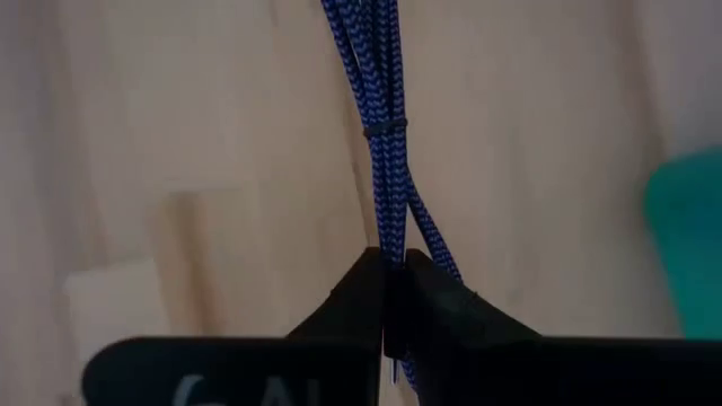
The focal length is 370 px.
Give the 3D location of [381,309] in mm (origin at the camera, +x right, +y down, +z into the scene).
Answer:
(4, 20, 70)

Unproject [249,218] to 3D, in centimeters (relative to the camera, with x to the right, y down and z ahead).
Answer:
(-5.0, 0.5, 16.1)

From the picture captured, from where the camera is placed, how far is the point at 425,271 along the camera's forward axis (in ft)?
0.290

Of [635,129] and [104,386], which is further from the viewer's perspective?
[635,129]

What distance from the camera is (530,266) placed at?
0.555 feet

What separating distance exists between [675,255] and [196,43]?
238 millimetres

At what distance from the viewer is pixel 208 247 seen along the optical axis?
160 mm

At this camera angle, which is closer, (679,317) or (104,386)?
(104,386)

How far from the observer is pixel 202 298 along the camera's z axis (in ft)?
0.526

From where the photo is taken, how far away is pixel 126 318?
0.521ft

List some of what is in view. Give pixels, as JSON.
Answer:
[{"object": "small tie", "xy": [384, 128]}]

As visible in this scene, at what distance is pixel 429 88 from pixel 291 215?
0.085 meters

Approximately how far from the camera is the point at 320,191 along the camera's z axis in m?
0.163

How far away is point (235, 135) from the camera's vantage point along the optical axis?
0.161 meters

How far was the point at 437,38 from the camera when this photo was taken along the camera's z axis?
166 mm

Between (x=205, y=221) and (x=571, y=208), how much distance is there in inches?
6.59

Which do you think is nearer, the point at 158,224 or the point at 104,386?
the point at 104,386

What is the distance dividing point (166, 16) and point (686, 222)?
0.249m
